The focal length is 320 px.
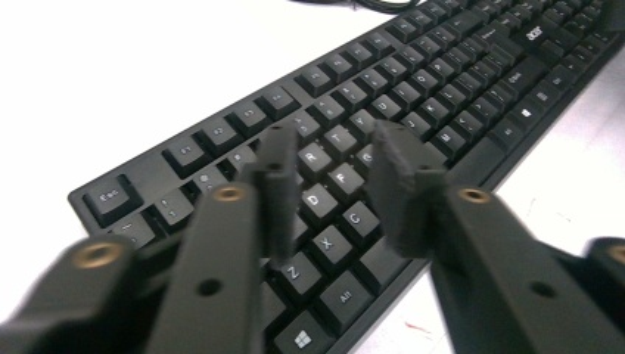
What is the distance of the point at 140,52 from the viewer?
20.8 cm

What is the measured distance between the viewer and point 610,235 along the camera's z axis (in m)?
0.181

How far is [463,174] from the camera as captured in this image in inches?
6.70

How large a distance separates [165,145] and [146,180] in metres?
0.021

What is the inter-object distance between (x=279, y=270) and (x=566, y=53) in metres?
0.272

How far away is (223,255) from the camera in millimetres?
60

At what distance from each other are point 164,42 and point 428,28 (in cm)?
18.6

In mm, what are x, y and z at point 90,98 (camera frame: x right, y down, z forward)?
(-128, -45, 184)

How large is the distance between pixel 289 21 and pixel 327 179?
0.150 m

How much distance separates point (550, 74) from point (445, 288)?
22.9cm

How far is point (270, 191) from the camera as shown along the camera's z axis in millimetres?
82

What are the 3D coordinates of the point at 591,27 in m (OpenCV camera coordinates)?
(0.234, -0.124, 0.265)

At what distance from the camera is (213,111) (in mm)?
191

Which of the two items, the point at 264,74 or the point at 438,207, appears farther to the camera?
the point at 264,74

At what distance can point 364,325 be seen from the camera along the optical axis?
131 millimetres

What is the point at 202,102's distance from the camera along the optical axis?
19.3cm

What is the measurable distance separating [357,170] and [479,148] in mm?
74

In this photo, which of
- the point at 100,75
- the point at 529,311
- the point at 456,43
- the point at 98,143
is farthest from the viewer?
the point at 456,43

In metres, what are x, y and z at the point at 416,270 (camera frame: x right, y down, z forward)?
(0.048, 0.043, 0.146)

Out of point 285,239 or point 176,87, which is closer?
point 285,239

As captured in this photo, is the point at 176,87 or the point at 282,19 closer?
the point at 176,87

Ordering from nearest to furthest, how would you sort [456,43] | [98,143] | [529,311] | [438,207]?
[529,311] < [438,207] < [98,143] < [456,43]

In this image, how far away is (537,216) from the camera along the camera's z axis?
0.182 metres
